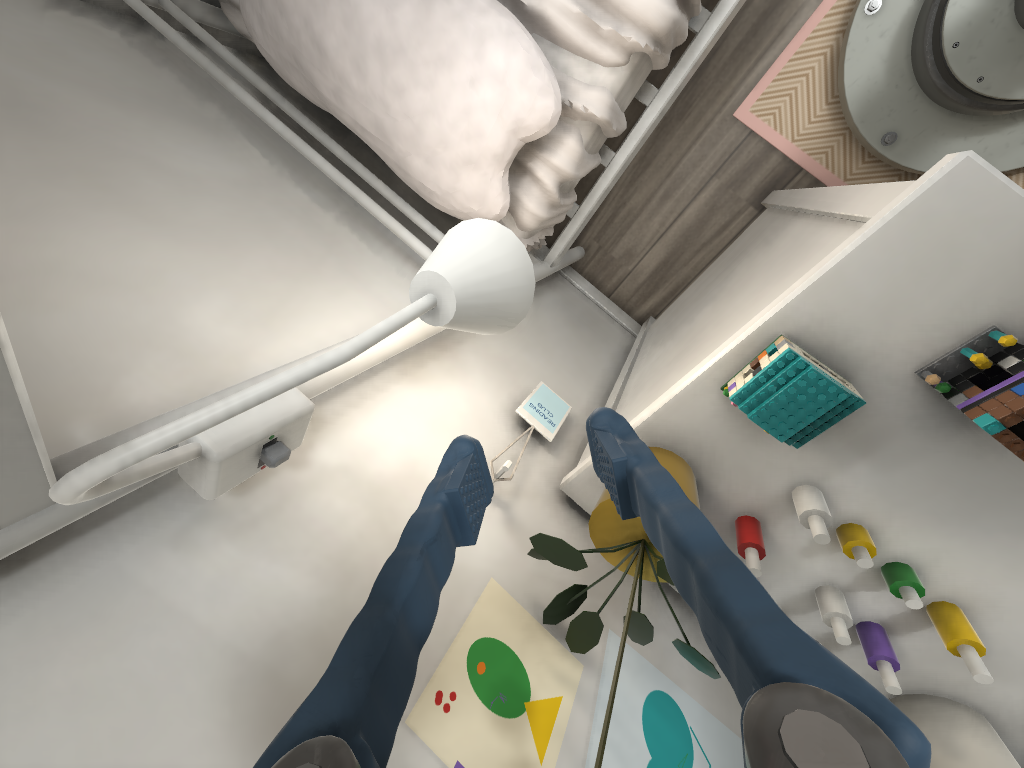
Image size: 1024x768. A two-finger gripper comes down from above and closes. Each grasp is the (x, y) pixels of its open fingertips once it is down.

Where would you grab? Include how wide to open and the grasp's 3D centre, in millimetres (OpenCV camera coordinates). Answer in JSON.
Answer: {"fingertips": [[838, 652], [928, 663]], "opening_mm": 70, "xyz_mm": [381, 282, 395]}

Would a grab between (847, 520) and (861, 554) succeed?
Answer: Yes

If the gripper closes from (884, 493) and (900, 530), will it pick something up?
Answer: No

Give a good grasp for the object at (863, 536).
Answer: [[829, 543], [877, 530]]

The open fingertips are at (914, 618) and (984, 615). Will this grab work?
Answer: No

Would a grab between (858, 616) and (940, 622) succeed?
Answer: No

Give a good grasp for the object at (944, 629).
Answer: [[929, 644], [999, 642]]

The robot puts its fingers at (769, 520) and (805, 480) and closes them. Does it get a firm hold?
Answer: No

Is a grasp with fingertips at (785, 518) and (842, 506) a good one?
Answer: Yes

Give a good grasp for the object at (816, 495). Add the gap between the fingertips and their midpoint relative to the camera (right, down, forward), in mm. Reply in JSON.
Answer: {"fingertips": [[784, 516], [844, 511]], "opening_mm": 47, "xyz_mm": [288, 124, 366]}

